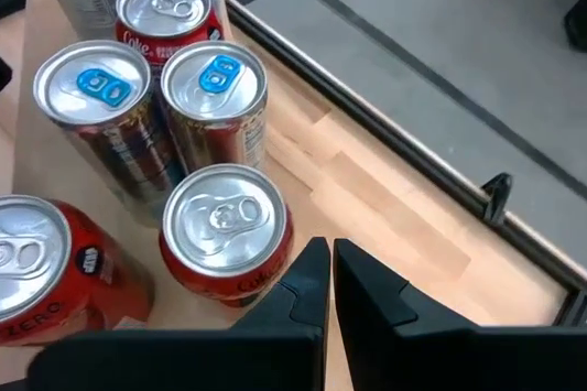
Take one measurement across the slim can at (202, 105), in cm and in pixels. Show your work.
Physical span: about 4.7 cm
Edge pixels: (168, 108), (265, 102)
Apparent span = sqrt((265 - 168)^2 + (108 - 102)^2) = 97 px
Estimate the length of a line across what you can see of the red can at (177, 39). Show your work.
Physical span: about 6.2 cm
Edge pixels: (117, 39), (221, 39)
Apparent span = 221 - 117 = 104 px
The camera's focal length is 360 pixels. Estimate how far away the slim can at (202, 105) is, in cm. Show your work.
Distance = focal length * physical span / apparent span = 360 * 4.7 / 97 = 17.4 cm
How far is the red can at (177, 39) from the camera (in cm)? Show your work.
Distance = focal length * physical span / apparent span = 360 * 6.2 / 104 = 21.5 cm
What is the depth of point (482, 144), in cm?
161.1
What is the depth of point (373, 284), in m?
0.074
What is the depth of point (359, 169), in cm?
49.6
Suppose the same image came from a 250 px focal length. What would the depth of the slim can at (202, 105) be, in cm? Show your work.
Distance = focal length * physical span / apparent span = 250 * 4.7 / 97 = 12.1 cm
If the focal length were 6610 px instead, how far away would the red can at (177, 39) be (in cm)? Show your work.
Distance = focal length * physical span / apparent span = 6610 * 6.2 / 104 = 394.1 cm
